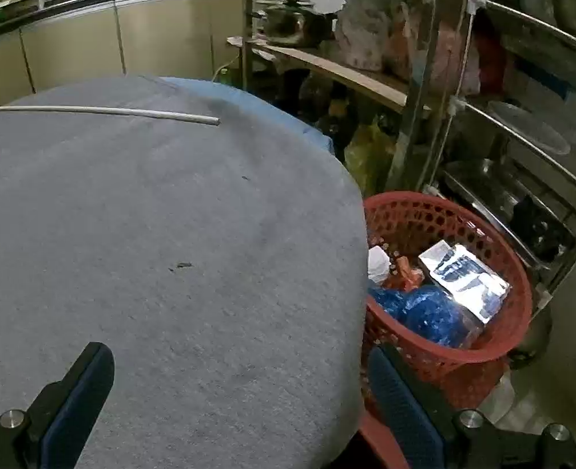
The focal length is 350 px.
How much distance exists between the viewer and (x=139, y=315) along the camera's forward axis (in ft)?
0.720

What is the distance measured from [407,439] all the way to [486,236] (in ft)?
1.346

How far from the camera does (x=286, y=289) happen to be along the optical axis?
24.6cm

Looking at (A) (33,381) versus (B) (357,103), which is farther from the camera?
(B) (357,103)

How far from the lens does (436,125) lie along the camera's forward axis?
1.882 feet

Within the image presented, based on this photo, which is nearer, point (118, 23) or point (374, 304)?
point (374, 304)

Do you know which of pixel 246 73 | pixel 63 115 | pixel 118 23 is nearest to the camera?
pixel 63 115

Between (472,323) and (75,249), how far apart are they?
1.311ft

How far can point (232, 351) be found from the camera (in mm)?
207

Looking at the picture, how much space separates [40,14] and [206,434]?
62.88 inches

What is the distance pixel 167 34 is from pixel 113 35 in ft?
0.807

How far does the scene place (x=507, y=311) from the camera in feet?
1.143

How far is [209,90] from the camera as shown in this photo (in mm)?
530

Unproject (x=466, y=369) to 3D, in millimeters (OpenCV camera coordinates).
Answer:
(246, 174, 404)

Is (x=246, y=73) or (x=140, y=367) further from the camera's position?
(x=246, y=73)

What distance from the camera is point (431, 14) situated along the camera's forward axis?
0.445 m

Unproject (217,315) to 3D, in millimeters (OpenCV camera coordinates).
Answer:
(-46, 54, 226)

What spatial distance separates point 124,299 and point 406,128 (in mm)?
547

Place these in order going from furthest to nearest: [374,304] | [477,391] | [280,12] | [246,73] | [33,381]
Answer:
[246,73] → [280,12] → [477,391] → [374,304] → [33,381]

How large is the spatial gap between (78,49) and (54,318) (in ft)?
4.737

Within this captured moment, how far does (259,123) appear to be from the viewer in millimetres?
407

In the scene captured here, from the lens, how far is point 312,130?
1.397 feet

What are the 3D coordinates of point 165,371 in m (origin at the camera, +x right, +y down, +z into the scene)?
(-0.073, 0.084, 0.192)
